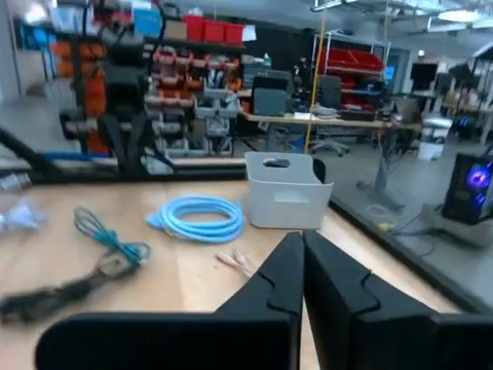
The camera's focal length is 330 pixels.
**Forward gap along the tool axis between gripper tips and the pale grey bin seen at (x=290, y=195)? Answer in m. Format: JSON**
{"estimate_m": 0.378}

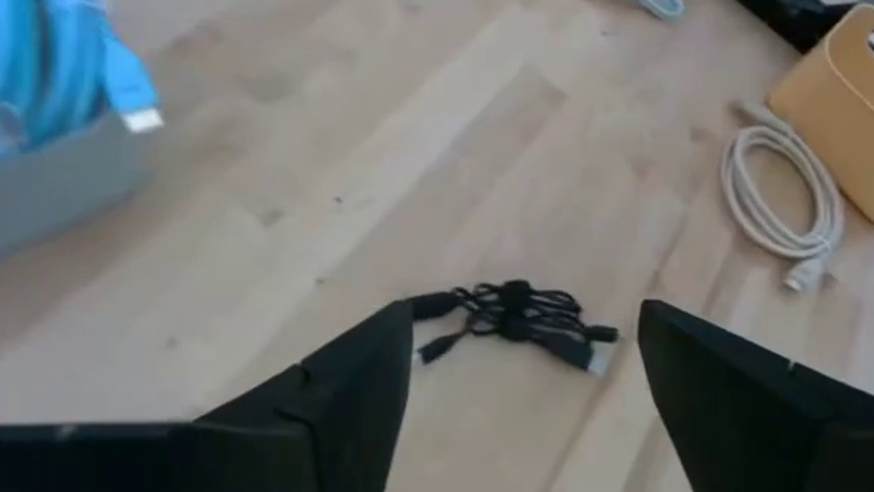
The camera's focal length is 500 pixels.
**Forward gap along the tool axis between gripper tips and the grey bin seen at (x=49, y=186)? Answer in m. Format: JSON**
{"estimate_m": 0.137}

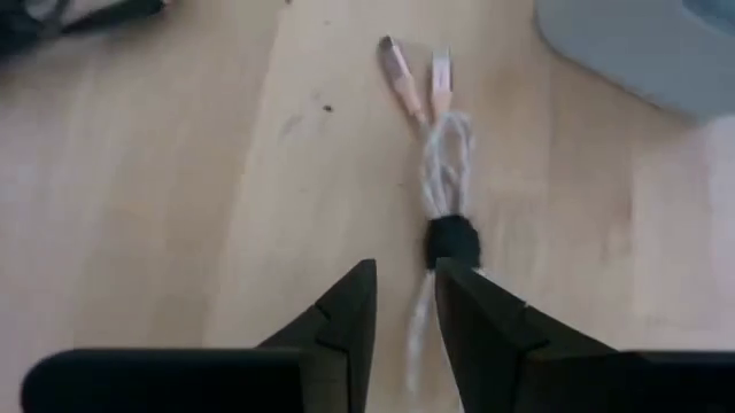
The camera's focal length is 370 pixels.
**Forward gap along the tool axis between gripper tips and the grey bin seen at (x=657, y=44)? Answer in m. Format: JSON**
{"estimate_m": 0.075}

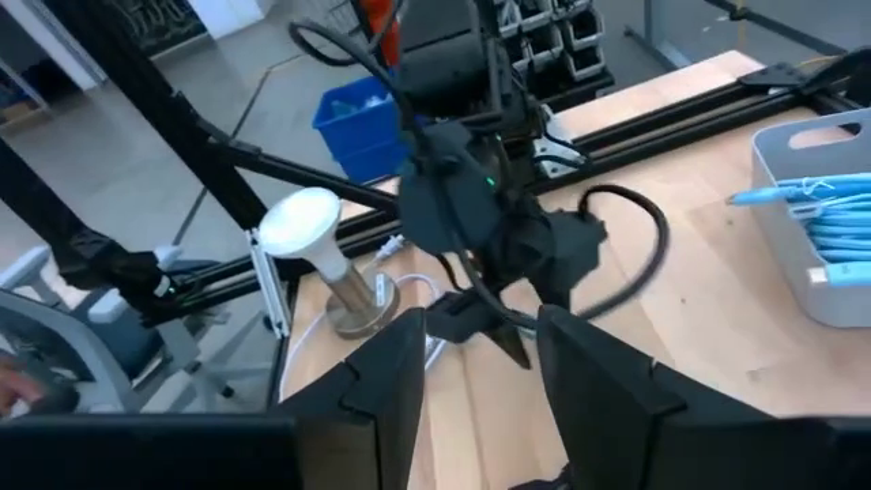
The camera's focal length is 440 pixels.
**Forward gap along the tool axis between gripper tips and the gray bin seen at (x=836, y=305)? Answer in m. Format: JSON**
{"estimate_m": 0.210}

